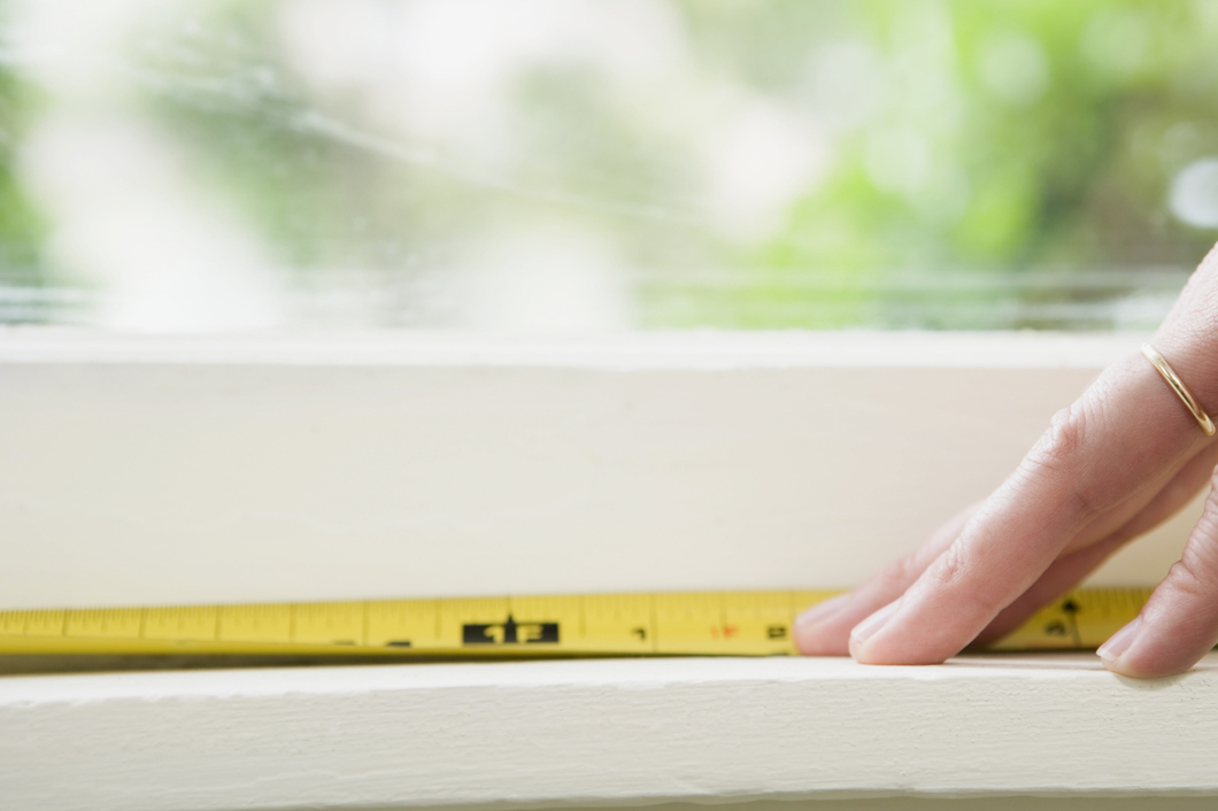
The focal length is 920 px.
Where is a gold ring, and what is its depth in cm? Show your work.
Location: (1178, 387)
Endpoints: (1145, 344), (1213, 433)
Apparent size = √((1213 - 1145)² + (433 - 344)²) = 112 px
Real size ≈ 1.9 cm
Distance from the camera = focal length · real size / apparent size = 920 · 1.9 / 112 = 15.6 cm
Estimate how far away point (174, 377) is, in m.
0.192
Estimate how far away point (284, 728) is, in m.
0.144
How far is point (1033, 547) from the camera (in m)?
0.158
